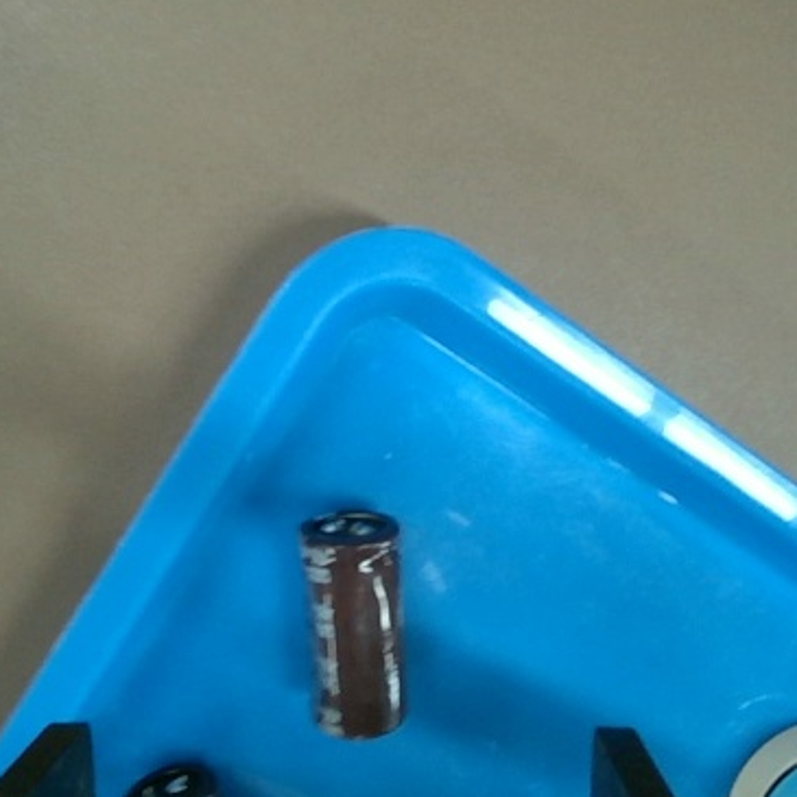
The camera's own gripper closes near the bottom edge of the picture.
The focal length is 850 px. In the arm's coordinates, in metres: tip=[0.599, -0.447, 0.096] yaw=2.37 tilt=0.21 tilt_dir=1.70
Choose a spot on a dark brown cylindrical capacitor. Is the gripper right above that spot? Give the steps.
Dark brown cylindrical capacitor: at (348, 546)
Where the gripper would land: (313, 617)
Error right in the picture ≈ 0.010 m
Error up in the picture ≈ 0.021 m
Picture right, in the arm's axes = (cos(yaw), sin(yaw)) = (cos(2.37), sin(2.37)) = (-0.717, 0.697)
Picture up, in the arm's axes = (-sin(yaw), cos(yaw)) = (-0.697, -0.717)
Move = error right · picture right + error up · picture up = 0.010 · (-0.717, 0.697) + 0.021 · (-0.697, -0.717) = (-0.022, -0.008) m
Goal = tip + move = (0.599, -0.447) + (-0.022, -0.008) = (0.577, -0.455) m
Length of the move = √((-0.022)² + (-0.008)²) = 0.023 m
Lined up (within 0.02 m)? 0.023 ≥ 0.02, so no
